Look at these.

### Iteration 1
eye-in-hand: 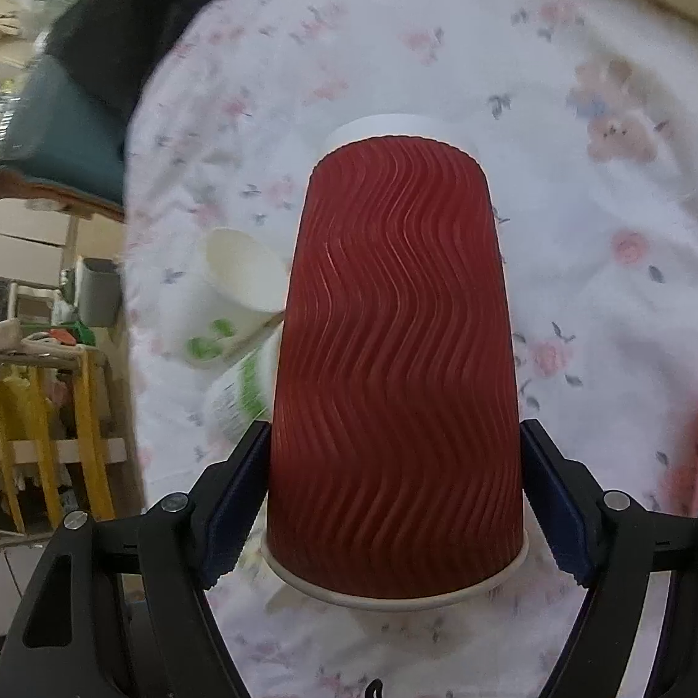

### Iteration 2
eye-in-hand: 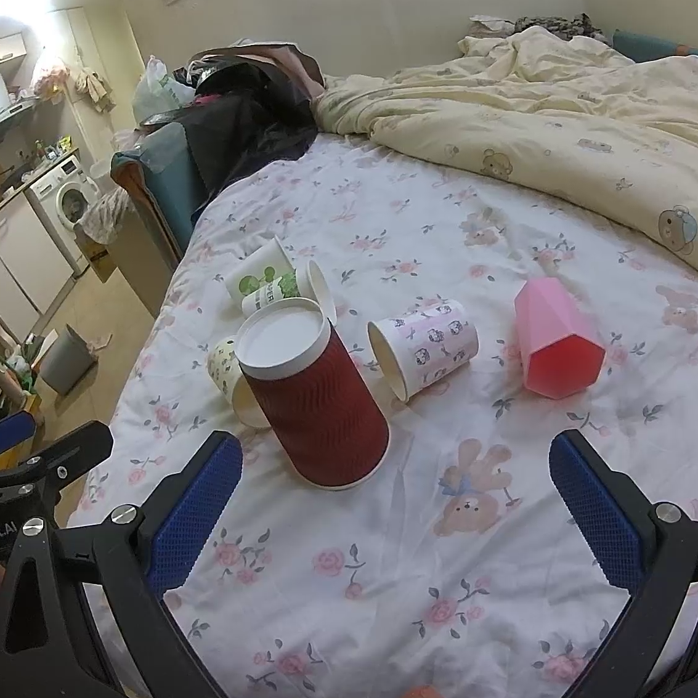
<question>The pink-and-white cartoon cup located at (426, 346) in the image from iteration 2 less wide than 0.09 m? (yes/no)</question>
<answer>yes</answer>
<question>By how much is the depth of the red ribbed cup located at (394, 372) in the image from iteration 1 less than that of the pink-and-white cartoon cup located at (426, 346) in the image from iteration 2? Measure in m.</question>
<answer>0.195</answer>
